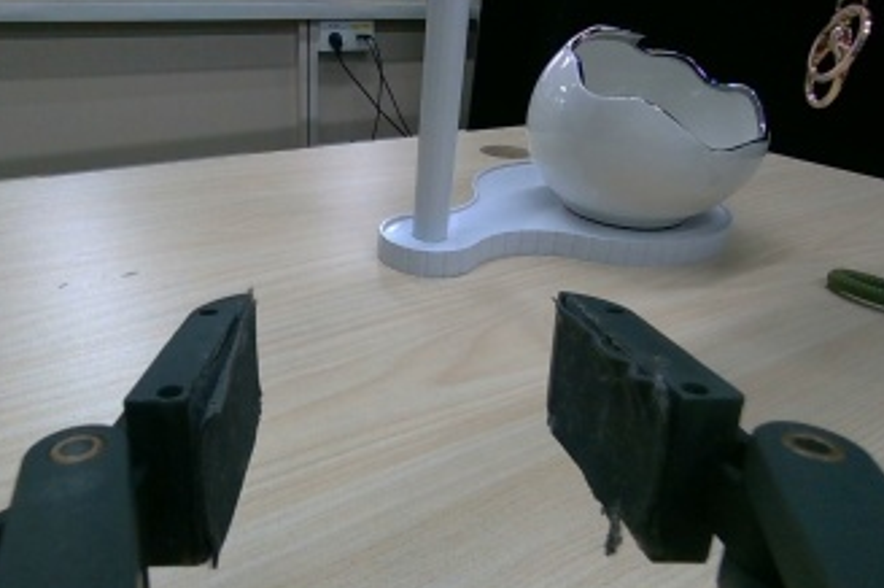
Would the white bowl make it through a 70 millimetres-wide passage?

no

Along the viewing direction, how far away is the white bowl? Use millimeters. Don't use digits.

three hundred millimetres

